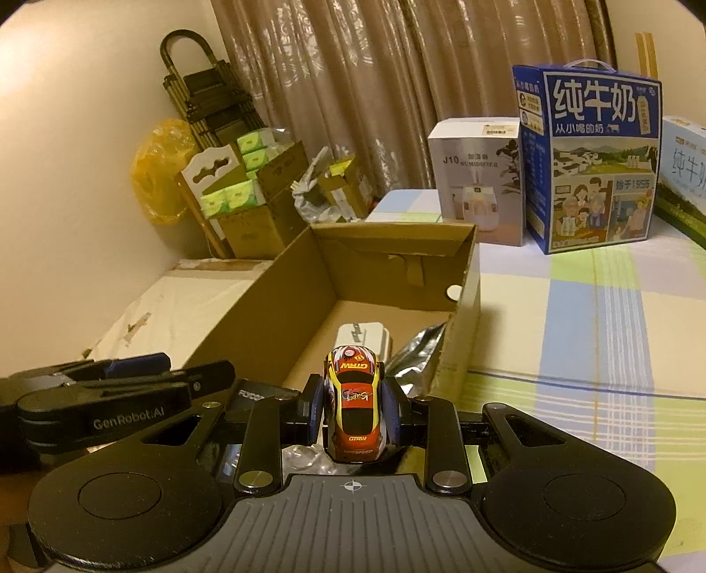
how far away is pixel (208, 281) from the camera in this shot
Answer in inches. The camera is 49.9 in from pixel (208, 281).
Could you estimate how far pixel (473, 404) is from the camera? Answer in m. I'd say 0.312 m.
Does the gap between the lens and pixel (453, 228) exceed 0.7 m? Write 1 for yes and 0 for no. 0
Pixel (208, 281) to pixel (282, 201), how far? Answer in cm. Straight line: 45.1 cm.
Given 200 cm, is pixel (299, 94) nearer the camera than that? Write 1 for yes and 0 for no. 1
